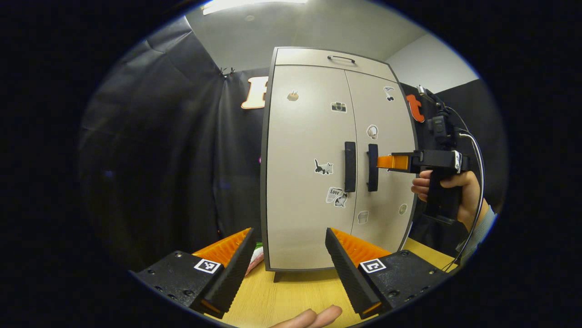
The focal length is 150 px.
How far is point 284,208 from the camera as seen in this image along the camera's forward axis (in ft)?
1.16

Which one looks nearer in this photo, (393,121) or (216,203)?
(393,121)

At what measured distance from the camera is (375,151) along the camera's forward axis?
0.33 m

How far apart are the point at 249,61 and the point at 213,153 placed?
79.5 cm

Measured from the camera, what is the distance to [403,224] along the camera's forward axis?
353 millimetres

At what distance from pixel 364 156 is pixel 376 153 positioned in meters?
0.04

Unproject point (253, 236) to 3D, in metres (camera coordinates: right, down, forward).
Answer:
(-0.038, 0.082, 0.132)

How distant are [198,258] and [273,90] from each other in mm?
434

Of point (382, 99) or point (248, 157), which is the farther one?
point (248, 157)

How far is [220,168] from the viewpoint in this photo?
72.8cm

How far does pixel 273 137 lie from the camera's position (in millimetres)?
354

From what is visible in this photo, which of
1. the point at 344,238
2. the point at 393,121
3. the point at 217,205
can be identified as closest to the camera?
the point at 344,238

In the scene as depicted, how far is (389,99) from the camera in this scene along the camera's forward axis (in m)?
0.35

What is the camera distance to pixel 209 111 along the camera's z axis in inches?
25.58

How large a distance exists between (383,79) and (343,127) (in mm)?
323

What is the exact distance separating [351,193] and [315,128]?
0.704ft

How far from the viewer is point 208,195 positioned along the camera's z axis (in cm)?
65.5

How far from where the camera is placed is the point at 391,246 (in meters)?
0.35

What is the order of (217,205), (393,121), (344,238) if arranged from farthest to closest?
(217,205), (393,121), (344,238)

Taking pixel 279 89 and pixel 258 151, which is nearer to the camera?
pixel 279 89

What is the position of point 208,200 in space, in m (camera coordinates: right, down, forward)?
(-0.427, 0.197, 0.651)

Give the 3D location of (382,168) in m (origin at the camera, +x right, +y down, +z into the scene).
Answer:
(0.260, 0.007, 0.353)

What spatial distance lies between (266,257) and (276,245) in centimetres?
6.4
